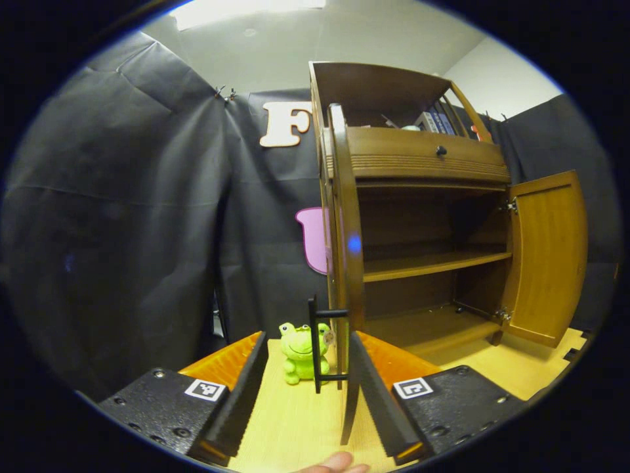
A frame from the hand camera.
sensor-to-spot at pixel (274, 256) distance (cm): 73
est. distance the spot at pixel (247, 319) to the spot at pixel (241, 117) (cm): 96
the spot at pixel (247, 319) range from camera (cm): 66
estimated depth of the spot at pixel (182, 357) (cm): 37
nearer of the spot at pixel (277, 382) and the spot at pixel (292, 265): spot at pixel (277, 382)
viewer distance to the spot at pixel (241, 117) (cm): 77
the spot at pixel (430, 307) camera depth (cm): 76
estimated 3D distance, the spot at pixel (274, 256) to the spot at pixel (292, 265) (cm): 7
